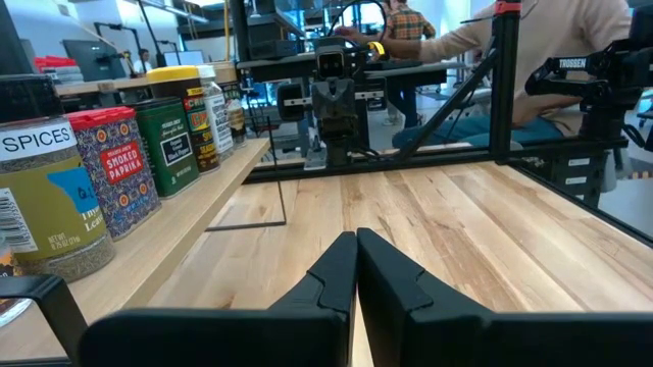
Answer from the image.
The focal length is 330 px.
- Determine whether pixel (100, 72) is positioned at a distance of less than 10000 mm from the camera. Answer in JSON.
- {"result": true}
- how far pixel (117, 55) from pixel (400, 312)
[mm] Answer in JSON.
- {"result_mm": 5685}
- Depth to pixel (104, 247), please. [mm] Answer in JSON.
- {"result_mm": 194}
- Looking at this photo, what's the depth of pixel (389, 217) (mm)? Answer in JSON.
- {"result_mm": 506}
